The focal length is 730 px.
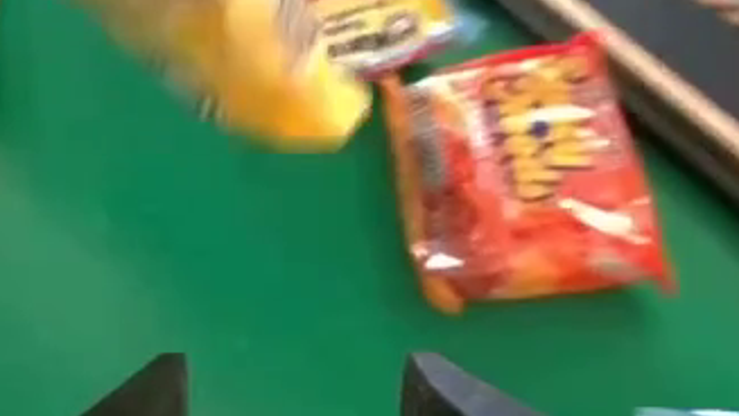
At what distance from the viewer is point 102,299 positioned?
41.0 centimetres

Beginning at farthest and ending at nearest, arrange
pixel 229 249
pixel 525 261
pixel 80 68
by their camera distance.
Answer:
pixel 80 68, pixel 229 249, pixel 525 261

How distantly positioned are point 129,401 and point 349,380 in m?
0.303

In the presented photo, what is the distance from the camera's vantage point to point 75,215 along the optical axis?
0.439m

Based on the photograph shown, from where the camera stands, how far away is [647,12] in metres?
0.460

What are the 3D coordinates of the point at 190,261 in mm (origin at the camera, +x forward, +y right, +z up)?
(417, -104, -31)

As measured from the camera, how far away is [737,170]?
15.91 inches

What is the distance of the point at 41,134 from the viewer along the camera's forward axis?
47.2 centimetres

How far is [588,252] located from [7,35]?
42.6 cm

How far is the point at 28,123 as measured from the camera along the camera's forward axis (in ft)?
1.568

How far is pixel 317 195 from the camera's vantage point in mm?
430

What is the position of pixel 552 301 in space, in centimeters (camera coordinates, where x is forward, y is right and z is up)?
(39.0, 9.0, -4.8)

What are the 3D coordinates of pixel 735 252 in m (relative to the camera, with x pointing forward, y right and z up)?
(0.396, 0.177, -0.023)

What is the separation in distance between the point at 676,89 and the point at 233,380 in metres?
0.282

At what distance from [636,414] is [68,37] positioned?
430 mm

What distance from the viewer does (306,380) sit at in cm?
37.9

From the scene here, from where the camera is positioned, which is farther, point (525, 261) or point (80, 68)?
point (80, 68)

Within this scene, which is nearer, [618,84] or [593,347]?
[593,347]

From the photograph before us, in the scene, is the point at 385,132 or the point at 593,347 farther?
the point at 385,132

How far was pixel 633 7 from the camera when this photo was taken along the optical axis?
1.515 ft

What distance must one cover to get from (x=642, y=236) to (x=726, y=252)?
0.059 meters

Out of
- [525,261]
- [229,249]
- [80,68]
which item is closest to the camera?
[525,261]

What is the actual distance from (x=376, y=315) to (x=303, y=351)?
0.140ft
